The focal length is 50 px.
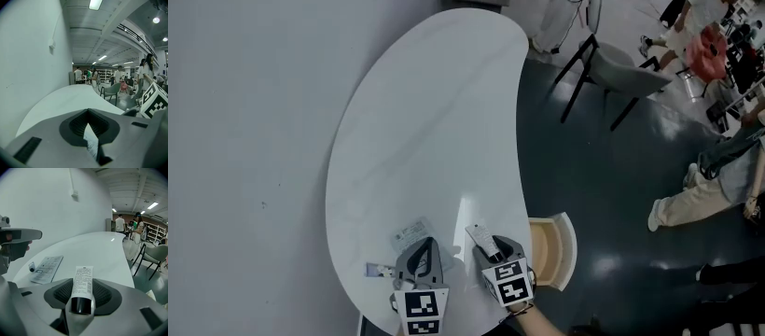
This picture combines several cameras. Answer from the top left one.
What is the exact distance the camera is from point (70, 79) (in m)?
1.58

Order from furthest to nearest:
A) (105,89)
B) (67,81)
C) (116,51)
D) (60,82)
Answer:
1. (116,51)
2. (67,81)
3. (105,89)
4. (60,82)

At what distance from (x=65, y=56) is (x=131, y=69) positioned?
630.9cm

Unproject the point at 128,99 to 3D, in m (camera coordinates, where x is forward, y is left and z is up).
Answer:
(1.633, -1.941, -0.682)

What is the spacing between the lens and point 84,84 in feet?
3.19

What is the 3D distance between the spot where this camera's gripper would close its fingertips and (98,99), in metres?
0.32

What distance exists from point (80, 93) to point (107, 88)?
846mm

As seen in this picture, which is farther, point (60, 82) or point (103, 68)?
point (103, 68)

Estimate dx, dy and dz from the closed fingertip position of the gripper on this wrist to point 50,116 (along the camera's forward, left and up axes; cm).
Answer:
(10.1, 19.8, -11.5)

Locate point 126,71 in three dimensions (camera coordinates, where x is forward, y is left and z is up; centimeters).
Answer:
(436.3, -471.2, 143.7)

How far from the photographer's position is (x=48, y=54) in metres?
0.45

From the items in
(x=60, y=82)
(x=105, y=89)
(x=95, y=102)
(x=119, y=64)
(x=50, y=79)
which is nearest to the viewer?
(x=95, y=102)

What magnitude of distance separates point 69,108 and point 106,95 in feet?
3.83

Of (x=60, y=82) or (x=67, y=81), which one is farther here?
(x=67, y=81)

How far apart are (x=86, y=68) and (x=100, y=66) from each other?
1.56 metres

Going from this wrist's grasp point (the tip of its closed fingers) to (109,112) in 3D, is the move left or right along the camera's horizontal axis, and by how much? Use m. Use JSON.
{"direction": "right", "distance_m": 0.136}

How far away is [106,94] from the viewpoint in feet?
3.96

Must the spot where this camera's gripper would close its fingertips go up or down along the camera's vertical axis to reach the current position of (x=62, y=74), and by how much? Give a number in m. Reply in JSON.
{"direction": "up", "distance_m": 0.251}

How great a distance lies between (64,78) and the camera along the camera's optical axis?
111.9 cm

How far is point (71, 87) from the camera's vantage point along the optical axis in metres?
0.77

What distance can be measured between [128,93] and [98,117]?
12.731 feet

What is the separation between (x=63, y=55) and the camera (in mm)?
935

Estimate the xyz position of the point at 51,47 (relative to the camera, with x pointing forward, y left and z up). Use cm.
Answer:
(45.6, 39.3, 43.4)

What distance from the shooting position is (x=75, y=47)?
8.377 ft

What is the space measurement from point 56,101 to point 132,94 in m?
3.82

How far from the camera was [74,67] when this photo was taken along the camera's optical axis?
5.02 metres

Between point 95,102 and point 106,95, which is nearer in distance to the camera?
point 95,102
